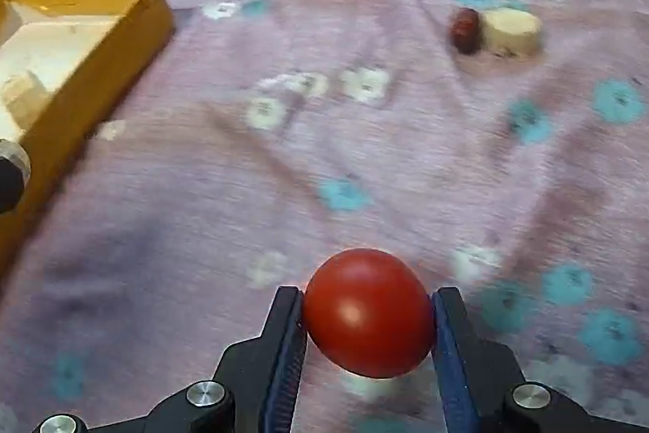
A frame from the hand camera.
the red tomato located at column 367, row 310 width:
27 mm
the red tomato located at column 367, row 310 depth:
103 mm
